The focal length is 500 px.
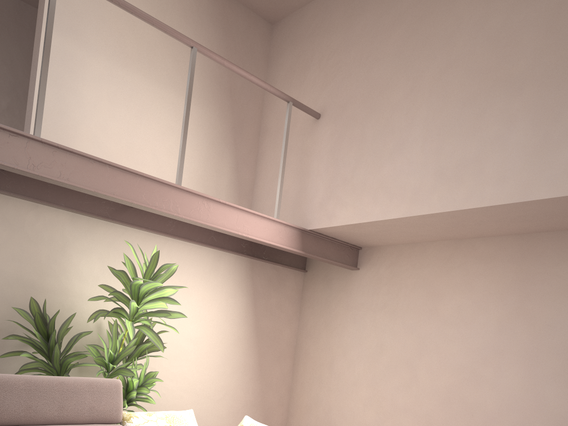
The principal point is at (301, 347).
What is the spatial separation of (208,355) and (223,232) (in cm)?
124

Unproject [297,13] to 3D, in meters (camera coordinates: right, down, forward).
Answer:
(-0.03, -2.99, 4.50)

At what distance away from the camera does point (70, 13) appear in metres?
3.55

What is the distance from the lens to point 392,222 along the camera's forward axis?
11.9ft

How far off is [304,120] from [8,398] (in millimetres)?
3201

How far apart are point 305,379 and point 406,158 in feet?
7.64

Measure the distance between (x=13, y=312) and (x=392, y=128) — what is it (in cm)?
292

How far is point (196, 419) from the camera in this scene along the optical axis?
441cm

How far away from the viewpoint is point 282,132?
14.8ft

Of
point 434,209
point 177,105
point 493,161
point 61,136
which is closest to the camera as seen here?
point 493,161

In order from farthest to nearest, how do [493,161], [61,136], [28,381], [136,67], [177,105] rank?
[177,105], [136,67], [61,136], [493,161], [28,381]

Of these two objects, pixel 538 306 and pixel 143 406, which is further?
pixel 143 406

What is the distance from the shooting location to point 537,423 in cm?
337

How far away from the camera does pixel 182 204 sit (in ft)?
11.1

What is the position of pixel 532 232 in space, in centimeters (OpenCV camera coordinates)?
(160, -79, 348)

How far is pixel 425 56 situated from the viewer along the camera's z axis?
136 inches

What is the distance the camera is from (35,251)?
11.3ft

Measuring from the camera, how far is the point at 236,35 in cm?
449

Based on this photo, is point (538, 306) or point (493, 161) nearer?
point (493, 161)

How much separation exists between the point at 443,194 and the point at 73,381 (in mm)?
2528

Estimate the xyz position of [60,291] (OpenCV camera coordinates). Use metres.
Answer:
(-1.71, -0.40, 3.56)

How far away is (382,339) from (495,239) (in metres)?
1.22

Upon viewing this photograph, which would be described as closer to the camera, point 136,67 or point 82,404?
point 82,404
